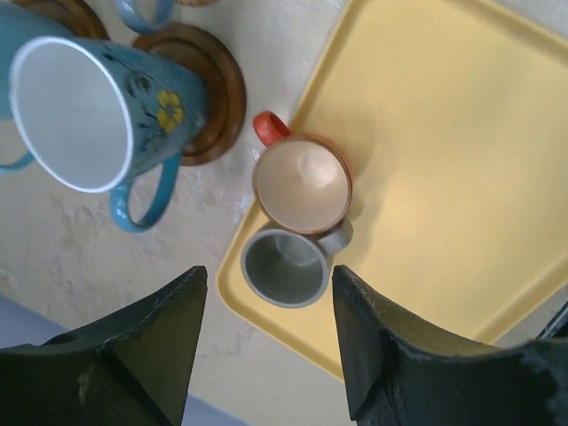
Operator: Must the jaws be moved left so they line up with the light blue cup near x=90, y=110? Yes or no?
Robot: yes
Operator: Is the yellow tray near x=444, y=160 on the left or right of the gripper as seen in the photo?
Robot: right
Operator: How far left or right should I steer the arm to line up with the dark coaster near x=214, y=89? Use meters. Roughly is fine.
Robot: 0.05 m left
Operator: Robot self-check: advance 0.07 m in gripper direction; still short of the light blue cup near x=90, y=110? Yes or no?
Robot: yes
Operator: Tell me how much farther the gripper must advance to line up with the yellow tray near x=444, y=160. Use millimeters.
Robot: about 106 mm
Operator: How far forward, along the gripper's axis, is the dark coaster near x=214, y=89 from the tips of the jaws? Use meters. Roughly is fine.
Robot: about 0.17 m
